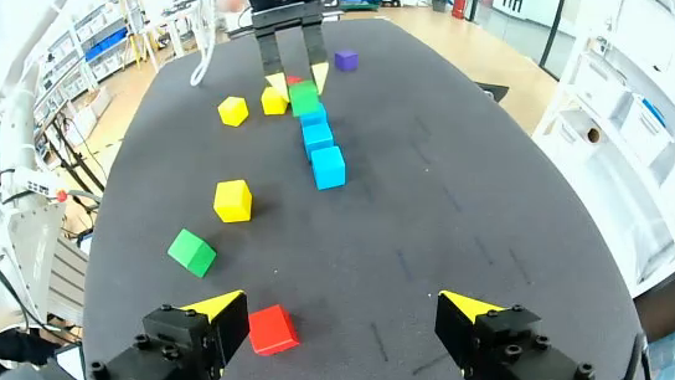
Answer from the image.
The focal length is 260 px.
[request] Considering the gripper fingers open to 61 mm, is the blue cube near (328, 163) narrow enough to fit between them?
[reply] yes
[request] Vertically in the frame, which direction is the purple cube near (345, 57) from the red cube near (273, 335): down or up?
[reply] up
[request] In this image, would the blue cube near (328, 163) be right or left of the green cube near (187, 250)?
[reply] right
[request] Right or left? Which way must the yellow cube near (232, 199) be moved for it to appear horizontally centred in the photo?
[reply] right
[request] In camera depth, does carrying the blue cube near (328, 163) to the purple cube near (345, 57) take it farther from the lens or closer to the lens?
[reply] farther
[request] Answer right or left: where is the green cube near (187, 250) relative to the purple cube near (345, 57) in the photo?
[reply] left
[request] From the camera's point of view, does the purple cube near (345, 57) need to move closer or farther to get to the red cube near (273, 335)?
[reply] closer
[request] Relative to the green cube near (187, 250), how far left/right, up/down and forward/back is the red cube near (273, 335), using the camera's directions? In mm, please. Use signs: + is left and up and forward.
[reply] [-90, -52, -35]
